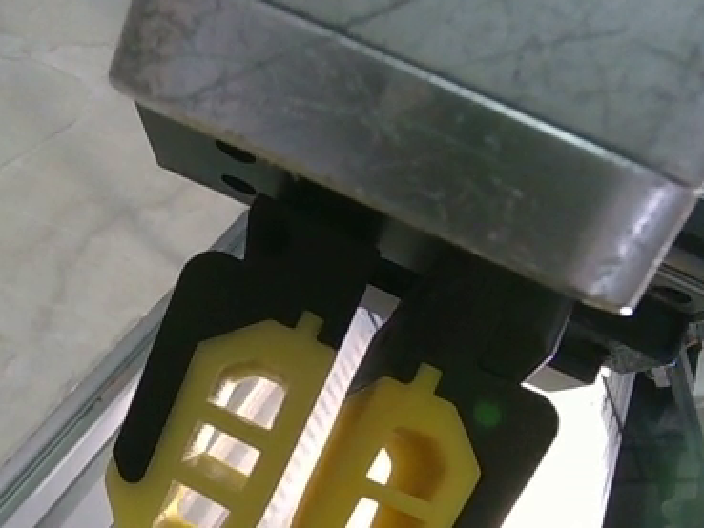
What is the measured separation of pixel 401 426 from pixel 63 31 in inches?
11.69

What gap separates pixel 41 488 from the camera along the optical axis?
290 mm

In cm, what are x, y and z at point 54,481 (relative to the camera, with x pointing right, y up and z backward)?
(-12.4, -9.1, -29.6)

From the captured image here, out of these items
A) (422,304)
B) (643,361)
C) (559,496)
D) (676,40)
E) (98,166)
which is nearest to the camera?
(676,40)

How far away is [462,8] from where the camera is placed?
1.80 inches

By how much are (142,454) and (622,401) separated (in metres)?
1.02

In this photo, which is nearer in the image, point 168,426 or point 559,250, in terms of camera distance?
point 559,250

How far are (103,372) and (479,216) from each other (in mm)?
307

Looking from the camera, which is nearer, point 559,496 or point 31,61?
point 31,61

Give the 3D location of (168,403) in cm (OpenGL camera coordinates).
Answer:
(-2.7, -2.1, -10.9)

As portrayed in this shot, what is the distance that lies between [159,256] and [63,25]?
0.11 m

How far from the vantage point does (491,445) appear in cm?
10.7

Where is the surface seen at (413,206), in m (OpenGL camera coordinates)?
(0.004, 0.004, -0.049)

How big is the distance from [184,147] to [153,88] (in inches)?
2.89

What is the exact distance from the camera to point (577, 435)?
2.797 feet

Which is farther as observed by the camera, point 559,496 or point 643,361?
point 559,496

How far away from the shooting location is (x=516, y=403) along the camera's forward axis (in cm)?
10.6

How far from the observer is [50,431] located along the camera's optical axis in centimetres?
29.8

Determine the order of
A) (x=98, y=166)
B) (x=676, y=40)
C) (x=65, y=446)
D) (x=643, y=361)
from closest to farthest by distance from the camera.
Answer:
(x=676, y=40) < (x=643, y=361) < (x=65, y=446) < (x=98, y=166)

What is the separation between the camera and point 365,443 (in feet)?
0.36

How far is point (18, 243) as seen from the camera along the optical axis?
30.0 cm

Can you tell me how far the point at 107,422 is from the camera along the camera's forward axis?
32.4 cm

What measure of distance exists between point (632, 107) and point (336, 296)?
6.7cm
